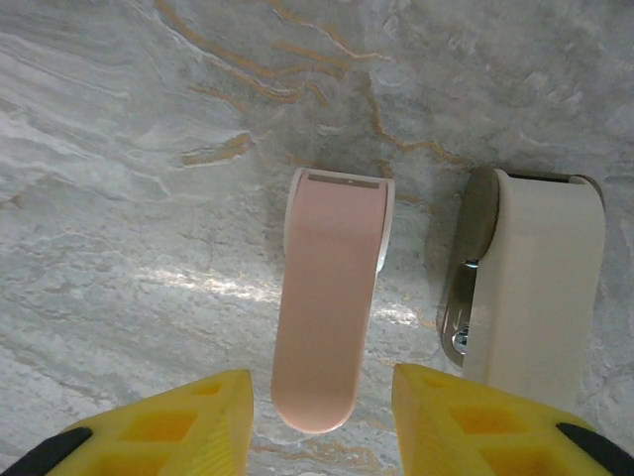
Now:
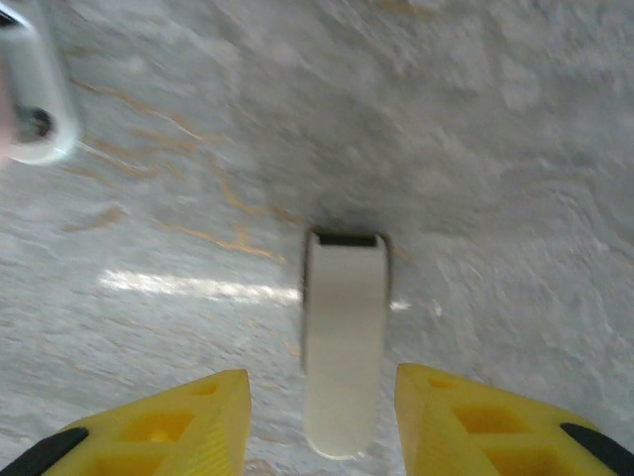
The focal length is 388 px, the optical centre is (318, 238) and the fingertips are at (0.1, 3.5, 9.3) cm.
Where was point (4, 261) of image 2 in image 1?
[109, 194]
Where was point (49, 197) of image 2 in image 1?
[170, 122]
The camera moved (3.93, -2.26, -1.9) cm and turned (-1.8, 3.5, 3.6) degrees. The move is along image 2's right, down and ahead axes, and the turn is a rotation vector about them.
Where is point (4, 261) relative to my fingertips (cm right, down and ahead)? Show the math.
In image 1: (109, 194)
Lens distortion: small
With the camera's turn undone = (109, 194) rotated by (1.8, -3.5, -3.6) degrees = (74, 194)
Disparity in x = 74 - 4 = 70 px
Pixels from centre = 74 - 318 = -244 px
Depth = (focal length · move right - pixels from centre · move ahead) / disparity = (388 · 3.93 - (-244) · (-1.9)) / 70 = (1524.84 - 463.6) / 70 = 1061.24 / 70 = 15.2 cm
Right of the camera ≈ -12.5 cm
Down from the camera ≈ 0.9 cm
Offset = (right, down, depth) - fingertips = (-12.5, 0.9, 15.2) - (0.1, 3.5, 9.3) = (-12.6, -2.6, 5.9) cm
Would closing now pinch that exact spot? no
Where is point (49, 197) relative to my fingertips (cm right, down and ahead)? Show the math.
In image 1: (170, 122)
Lens distortion: small
With the camera's turn undone = (170, 122) rotated by (1.8, -3.5, -3.6) degrees = (133, 116)
Disparity in x = 133 - 49 = 84 px
Pixels from centre = 133 - 318 = -185 px
Depth = (focal length · move right - pixels from centre · move ahead) / disparity = (388 · 3.93 - (-185) · (-1.9)) / 84 = (1524.84 - 351.5) / 84 = 1173.34 / 84 = 14.0 cm
Right of the camera ≈ -9.9 cm
Down from the camera ≈ -1.5 cm
Offset = (right, down, depth) - fingertips = (-9.9, -1.5, 14.0) - (0.1, 3.5, 9.3) = (-10.0, -5.0, 4.7) cm
Would closing now pinch that exact spot? no
